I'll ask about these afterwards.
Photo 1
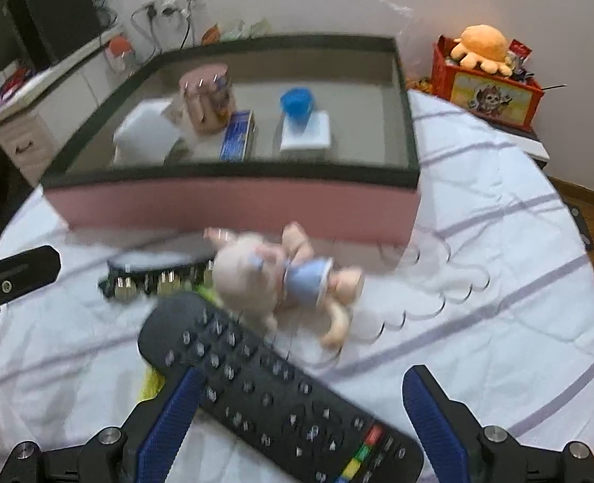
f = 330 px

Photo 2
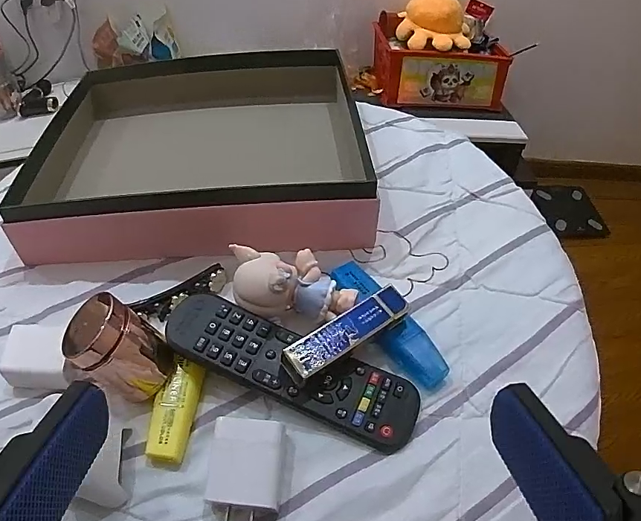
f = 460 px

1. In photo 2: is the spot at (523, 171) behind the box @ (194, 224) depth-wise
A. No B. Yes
B
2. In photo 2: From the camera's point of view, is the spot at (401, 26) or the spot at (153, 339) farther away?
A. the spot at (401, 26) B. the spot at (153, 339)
A
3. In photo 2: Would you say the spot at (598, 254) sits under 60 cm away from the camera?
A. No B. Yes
A
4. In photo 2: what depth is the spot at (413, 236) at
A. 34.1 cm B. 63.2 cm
A
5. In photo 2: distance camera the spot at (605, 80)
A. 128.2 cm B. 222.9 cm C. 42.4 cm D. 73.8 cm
A
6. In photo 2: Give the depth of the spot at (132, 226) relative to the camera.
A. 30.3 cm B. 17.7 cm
A
